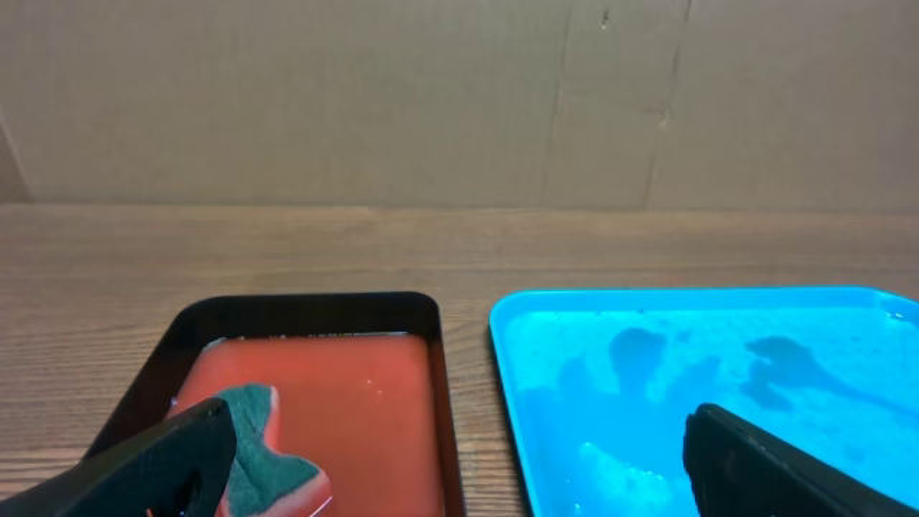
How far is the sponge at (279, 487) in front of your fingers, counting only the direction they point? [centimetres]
The sponge at (279, 487): 8.6 cm.

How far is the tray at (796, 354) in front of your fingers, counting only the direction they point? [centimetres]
The tray at (796, 354): 23.8 cm.

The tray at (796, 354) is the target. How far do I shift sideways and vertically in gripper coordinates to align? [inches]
In the tool frame, pointing the fingers straight at the tray at (796, 354) calls for a shift of 10.9 in to the right and 6.5 in down.

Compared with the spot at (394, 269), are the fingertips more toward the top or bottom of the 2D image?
The fingertips are nearer the bottom of the 2D image than the spot at (394, 269).

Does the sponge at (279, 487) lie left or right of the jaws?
left

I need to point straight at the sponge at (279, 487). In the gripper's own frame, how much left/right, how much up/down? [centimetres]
It's 9.0 cm to the left and 13.1 cm down.

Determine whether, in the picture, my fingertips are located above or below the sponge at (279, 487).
The fingertips appear above the sponge at (279, 487) in the picture.

